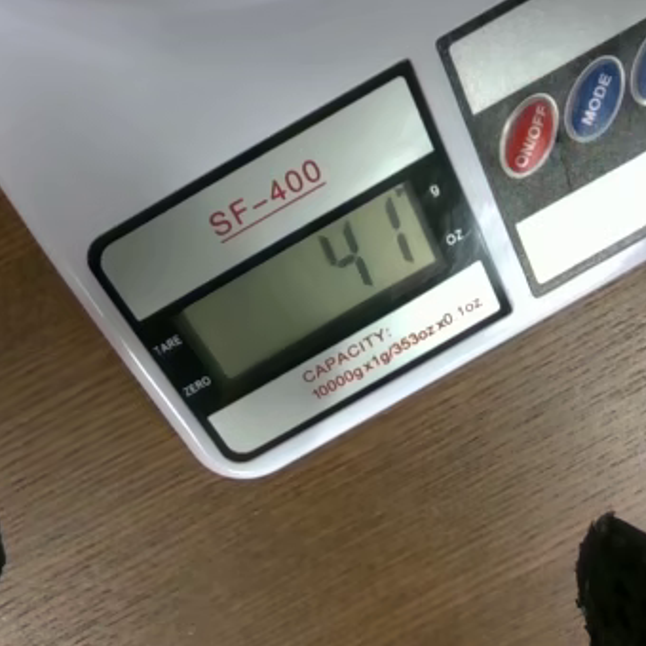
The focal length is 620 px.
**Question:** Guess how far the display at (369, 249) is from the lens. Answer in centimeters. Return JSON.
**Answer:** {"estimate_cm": 12.1}

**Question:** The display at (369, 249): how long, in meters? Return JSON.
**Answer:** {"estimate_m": 0.050}

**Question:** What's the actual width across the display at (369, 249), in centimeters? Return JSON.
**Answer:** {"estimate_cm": 1.7}

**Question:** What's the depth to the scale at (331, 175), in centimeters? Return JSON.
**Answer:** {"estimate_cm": 11.4}

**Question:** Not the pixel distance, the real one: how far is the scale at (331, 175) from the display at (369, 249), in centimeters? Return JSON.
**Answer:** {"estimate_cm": 1.6}

